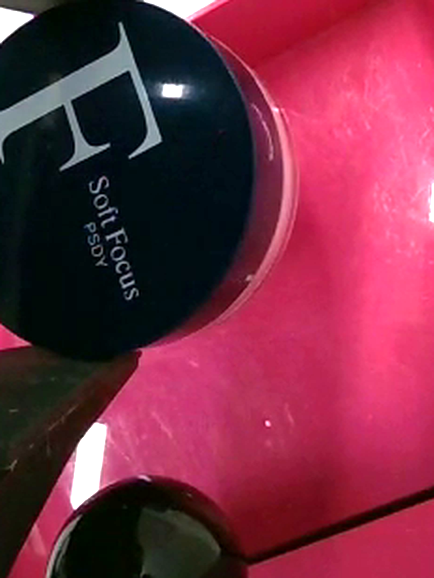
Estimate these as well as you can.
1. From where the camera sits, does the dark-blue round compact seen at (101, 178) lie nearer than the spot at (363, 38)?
yes
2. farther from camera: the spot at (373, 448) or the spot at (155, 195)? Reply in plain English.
Between the spot at (373, 448) and the spot at (155, 195), the one lying at greater depth is the spot at (373, 448).
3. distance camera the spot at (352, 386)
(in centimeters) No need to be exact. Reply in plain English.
The picture puts the spot at (352, 386) at a depth of 24 cm.
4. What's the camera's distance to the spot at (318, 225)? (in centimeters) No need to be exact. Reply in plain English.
Measured from the camera, the spot at (318, 225) is 24 cm away.
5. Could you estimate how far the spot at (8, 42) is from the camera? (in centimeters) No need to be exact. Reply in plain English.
The camera is separated from the spot at (8, 42) by 13 cm.
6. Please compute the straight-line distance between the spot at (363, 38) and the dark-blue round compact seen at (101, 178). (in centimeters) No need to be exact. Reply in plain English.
The segment joining the spot at (363, 38) and the dark-blue round compact seen at (101, 178) has a length of 13 cm.
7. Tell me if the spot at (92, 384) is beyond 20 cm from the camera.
no
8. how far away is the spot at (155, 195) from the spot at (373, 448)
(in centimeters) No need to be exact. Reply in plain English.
The real-world distance between the spot at (373, 448) and the spot at (155, 195) is approximately 14 cm.
